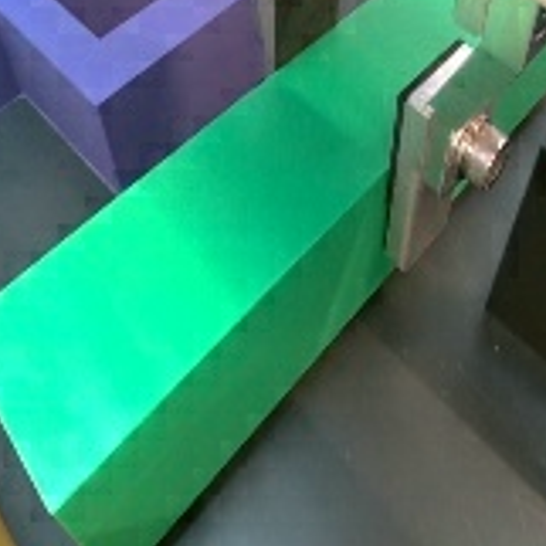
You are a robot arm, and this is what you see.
### Measured from the camera, is the green bar located at (201,323) farther than the surface at (432,245)?
nope

### Measured from the camera, is the surface at (462,398) farther than the surface at (530,110)?
nope

### Measured from the camera, is the surface at (412,500) farther than the surface at (5,198)?
nope

### Tell me the distance from the viewpoint to the surface at (330,412). Use cm.
14.0 centimetres

### How far is the surface at (398,49) from where the picture was taken in cm?
16.1 centimetres

### how far away is the surface at (530,110) from the green bar located at (201,323)
Use cm.
14.2 centimetres

